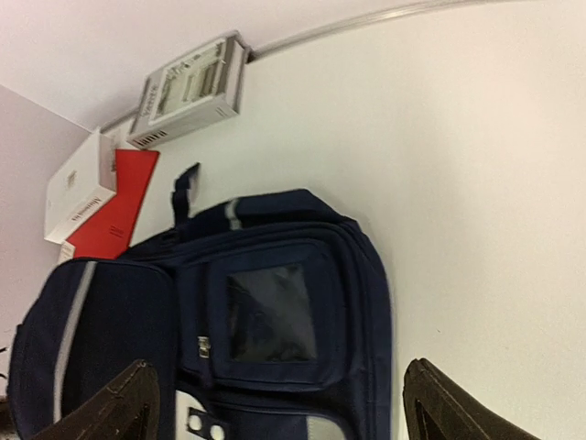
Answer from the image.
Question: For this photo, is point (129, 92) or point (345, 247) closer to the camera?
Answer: point (345, 247)

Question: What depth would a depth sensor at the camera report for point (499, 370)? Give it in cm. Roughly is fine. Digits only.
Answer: 21

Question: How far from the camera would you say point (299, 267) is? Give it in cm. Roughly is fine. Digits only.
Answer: 25

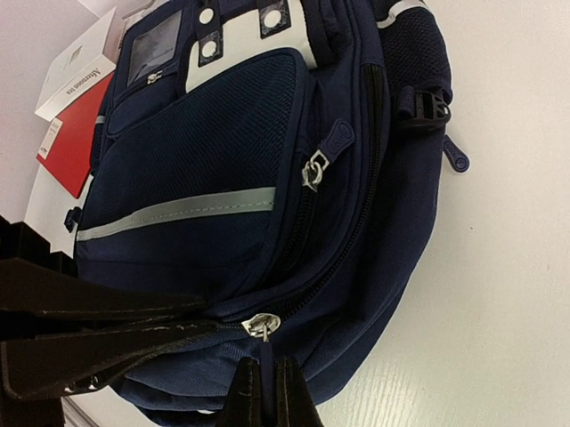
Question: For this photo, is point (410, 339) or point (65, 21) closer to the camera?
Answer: point (410, 339)

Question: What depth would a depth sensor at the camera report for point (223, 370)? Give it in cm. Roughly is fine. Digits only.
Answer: 13

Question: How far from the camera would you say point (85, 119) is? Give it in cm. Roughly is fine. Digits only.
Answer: 44

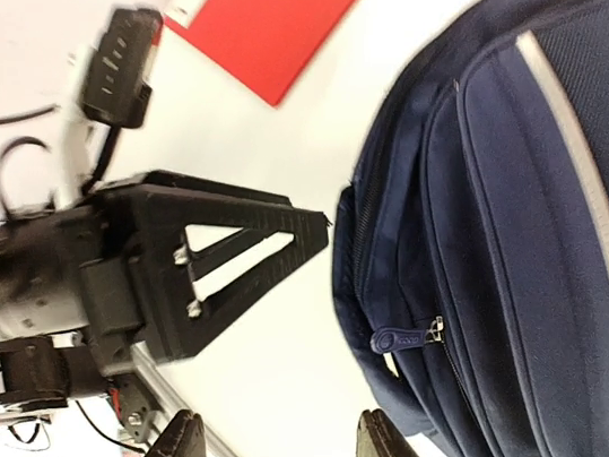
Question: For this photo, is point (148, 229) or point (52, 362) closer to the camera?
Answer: point (148, 229)

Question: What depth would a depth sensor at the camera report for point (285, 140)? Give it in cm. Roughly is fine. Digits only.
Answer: 31

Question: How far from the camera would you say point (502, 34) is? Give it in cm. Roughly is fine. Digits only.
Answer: 18

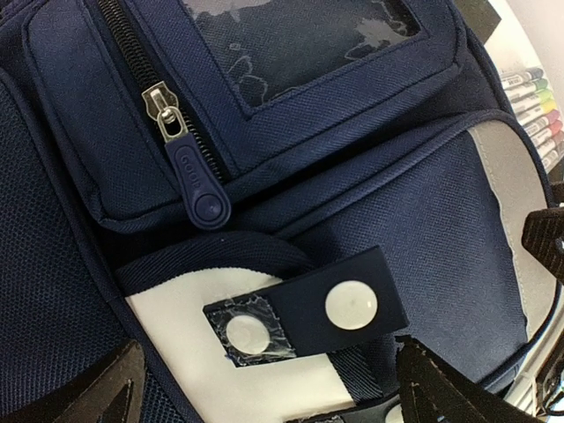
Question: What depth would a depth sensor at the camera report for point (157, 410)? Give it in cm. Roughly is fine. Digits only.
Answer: 9

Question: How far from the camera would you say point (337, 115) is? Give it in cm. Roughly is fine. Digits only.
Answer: 9

